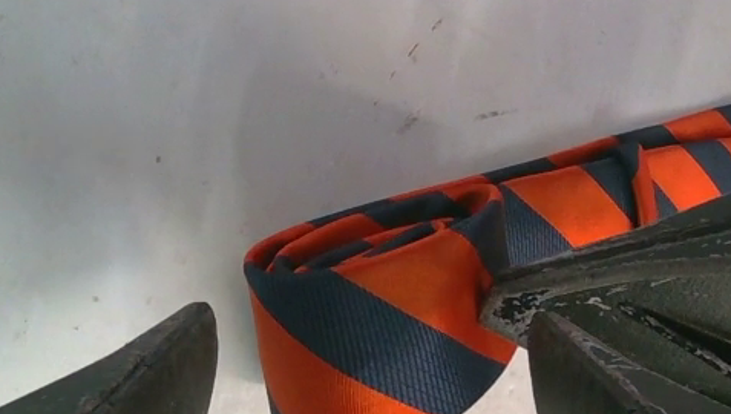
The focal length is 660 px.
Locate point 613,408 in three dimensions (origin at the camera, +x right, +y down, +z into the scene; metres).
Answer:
(0.036, 0.029, 0.093)

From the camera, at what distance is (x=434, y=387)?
0.507ft

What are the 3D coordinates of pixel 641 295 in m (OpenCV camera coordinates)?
(0.064, 0.021, 0.151)

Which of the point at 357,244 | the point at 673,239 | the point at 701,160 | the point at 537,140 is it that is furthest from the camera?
the point at 701,160

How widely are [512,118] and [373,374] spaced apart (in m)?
0.107

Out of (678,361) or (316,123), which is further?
(316,123)

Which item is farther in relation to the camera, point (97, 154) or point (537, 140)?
point (537, 140)

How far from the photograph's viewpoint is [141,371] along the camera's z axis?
0.104m

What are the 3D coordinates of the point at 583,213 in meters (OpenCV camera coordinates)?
(0.074, 0.002, 0.222)

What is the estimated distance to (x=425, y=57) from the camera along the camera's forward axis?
19.8 centimetres

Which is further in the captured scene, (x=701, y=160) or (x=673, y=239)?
(x=701, y=160)

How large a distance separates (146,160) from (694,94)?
21.4cm

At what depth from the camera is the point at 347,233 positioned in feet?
0.586

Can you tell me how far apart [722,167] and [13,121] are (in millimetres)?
248

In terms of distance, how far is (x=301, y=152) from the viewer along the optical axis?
0.183 m

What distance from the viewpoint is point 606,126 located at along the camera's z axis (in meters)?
0.240

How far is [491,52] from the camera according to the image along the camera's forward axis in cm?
21.0

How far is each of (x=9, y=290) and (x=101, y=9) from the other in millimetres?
68

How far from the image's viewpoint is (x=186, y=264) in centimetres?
17.0

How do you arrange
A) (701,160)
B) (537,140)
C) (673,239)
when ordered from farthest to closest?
(701,160)
(537,140)
(673,239)

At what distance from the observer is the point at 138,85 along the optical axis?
160 mm

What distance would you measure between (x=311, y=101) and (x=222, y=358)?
74mm
